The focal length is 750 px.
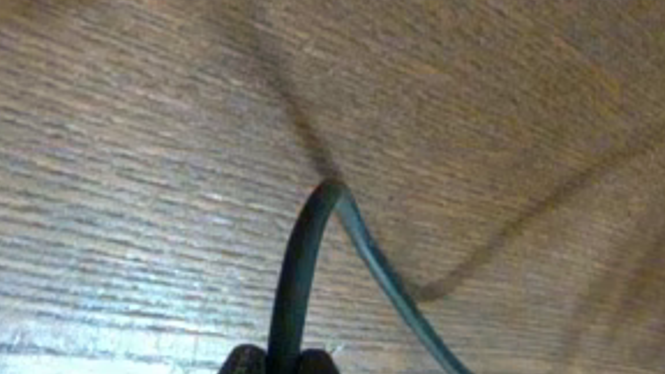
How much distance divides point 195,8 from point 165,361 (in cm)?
6.9

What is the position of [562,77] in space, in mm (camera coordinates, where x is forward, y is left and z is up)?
(175, -53, 26)

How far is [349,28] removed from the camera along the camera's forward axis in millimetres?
138

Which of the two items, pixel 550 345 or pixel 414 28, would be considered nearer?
pixel 414 28

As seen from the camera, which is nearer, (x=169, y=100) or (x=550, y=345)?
(x=169, y=100)

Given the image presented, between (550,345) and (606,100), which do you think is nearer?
(606,100)

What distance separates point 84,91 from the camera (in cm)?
11.6

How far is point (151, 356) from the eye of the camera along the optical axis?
0.145m

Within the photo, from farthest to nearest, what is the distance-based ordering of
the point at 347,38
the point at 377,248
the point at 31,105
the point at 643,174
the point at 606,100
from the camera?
the point at 643,174 > the point at 606,100 > the point at 377,248 > the point at 347,38 > the point at 31,105

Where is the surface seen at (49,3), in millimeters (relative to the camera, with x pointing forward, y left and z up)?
(108, 42, 27)

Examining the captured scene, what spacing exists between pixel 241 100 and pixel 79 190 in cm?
3.1

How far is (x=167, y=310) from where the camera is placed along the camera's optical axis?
0.142 metres

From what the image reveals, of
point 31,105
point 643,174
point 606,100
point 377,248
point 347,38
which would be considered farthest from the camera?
point 643,174

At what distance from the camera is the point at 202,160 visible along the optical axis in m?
0.133

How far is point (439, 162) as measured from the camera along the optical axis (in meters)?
0.165

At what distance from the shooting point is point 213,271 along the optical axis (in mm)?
144

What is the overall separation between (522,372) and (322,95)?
4.55 inches

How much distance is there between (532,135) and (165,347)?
9.5cm

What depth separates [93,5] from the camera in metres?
0.111

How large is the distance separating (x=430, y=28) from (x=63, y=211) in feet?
0.254

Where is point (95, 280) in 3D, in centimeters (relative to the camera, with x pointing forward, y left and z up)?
(13.1, 4.2, -1.6)

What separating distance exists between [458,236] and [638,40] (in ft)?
0.218

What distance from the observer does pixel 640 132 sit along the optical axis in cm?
20.0
